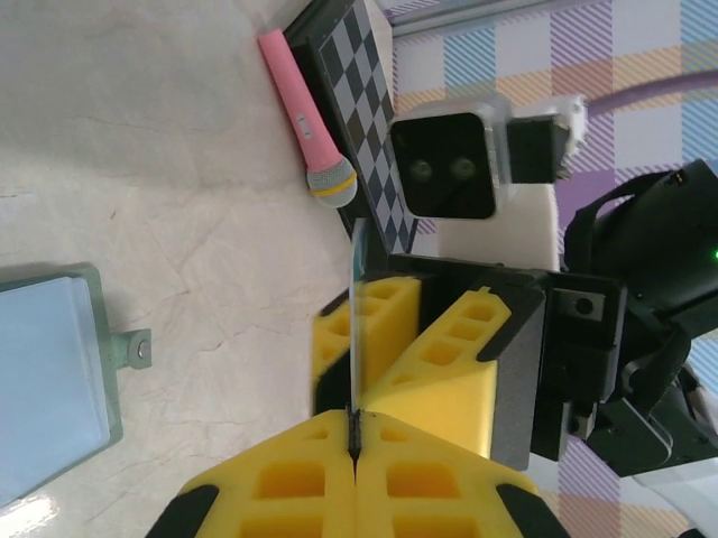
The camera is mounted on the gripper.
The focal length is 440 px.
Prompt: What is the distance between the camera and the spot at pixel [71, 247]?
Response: 23.5 cm

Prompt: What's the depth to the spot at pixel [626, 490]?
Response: 62.5 cm

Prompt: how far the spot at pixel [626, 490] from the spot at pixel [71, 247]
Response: 74.6 cm

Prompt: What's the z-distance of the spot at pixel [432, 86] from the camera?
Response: 80.0 cm

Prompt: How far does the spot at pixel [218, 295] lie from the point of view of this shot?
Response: 34.1 cm

